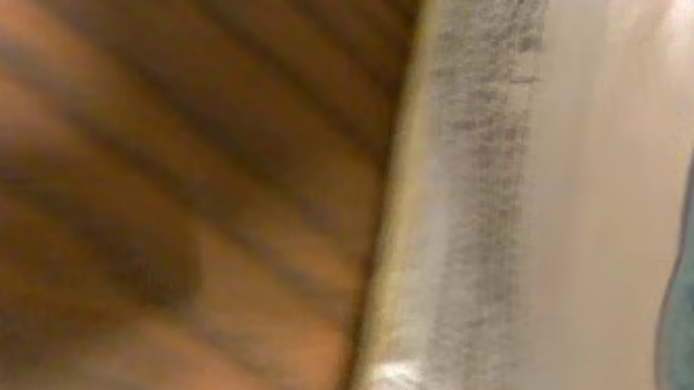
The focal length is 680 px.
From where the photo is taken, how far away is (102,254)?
116mm

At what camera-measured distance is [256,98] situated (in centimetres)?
12.5

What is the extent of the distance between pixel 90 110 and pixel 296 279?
5.0 centimetres

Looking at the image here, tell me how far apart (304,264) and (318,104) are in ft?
0.105

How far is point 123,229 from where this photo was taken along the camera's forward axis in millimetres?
117

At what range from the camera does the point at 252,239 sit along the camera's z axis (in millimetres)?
130

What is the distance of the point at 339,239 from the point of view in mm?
140

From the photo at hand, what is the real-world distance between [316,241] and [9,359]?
57mm

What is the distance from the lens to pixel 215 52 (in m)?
0.120

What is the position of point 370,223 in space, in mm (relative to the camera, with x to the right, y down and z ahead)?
(5, 6, 144)

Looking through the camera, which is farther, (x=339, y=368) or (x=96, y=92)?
(x=339, y=368)

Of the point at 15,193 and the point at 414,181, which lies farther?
the point at 414,181

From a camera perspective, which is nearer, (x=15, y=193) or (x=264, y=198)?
(x=15, y=193)

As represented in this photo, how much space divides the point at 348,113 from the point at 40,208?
2.28 inches

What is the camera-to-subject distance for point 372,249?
145mm

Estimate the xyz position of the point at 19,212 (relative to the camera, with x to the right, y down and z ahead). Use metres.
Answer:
(-0.050, 0.003, 0.108)

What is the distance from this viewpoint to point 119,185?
0.115 m

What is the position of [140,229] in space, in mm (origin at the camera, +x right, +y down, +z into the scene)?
(-35, 6, 118)

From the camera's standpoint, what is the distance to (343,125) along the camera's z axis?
0.136 metres

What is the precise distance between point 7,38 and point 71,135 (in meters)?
0.017
